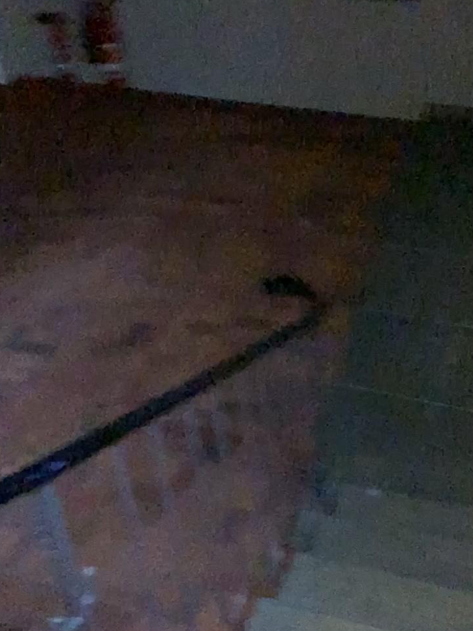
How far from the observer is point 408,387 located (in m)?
4.64

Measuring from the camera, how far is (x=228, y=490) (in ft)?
14.9

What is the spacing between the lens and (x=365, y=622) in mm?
2903

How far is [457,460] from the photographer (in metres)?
4.20

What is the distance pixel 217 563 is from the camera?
418cm

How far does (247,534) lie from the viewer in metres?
4.29

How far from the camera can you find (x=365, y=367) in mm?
4781
